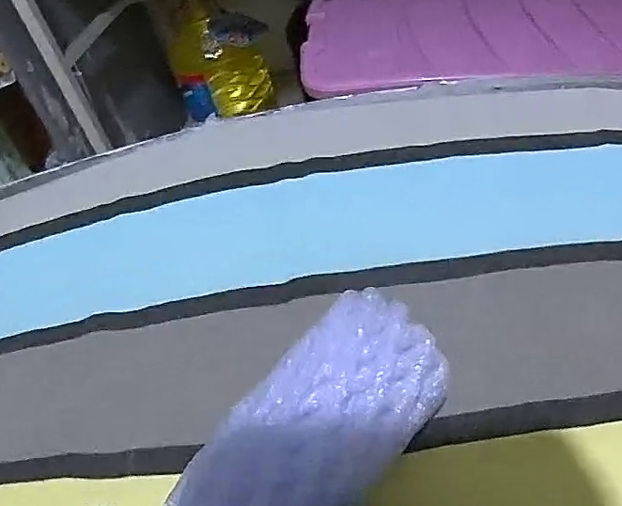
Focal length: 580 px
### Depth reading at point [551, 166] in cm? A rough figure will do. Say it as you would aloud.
Seventeen centimetres.

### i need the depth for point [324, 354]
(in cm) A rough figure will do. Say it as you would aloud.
Twelve centimetres.

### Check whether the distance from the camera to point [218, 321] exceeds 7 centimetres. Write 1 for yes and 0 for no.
1

